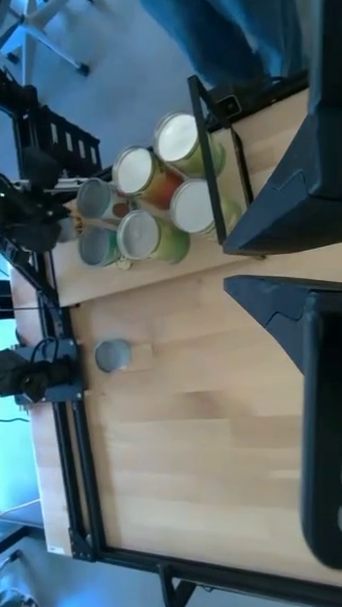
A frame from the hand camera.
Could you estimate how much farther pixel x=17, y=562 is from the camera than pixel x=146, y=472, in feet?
Looks like 4.7 feet.

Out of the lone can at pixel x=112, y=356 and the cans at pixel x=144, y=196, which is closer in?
Should be the cans.

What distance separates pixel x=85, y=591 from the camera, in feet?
I'd estimate 5.9 feet.

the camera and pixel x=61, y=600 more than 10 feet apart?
no

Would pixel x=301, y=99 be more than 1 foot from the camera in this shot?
yes

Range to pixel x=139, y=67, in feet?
It's about 5.4 feet away.

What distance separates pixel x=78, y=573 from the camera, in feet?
Pixel x=78, y=573 sits about 6.0 feet away.

